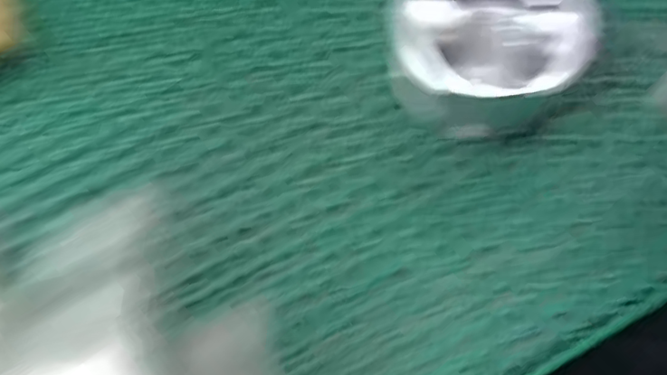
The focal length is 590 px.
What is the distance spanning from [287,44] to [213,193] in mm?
84

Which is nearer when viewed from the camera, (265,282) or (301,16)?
(265,282)

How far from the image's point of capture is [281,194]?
284 millimetres

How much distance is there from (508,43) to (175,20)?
0.552ft

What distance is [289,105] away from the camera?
0.295 metres

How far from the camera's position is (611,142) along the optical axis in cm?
27.0

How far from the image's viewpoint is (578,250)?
25.8 centimetres

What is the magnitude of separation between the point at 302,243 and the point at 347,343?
0.051m

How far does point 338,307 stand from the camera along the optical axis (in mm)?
266

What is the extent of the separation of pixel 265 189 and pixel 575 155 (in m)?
0.148

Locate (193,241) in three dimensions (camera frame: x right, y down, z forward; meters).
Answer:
(-0.063, 0.025, 0.279)

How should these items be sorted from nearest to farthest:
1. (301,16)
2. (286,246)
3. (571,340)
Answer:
(571,340) < (286,246) < (301,16)

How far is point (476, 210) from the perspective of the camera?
270mm

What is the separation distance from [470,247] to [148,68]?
0.596ft

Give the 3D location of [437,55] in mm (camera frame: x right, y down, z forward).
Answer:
(44, -55, 246)

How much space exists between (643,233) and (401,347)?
0.403 ft

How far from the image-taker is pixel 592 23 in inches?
9.66

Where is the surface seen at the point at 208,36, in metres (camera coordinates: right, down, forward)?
(-0.062, -0.076, 0.311)

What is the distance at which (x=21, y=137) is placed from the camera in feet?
0.997

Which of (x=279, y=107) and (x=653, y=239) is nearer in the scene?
(x=653, y=239)

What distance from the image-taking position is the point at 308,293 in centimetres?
27.0

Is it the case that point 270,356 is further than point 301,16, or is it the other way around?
point 301,16

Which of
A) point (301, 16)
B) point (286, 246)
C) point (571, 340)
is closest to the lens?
point (571, 340)
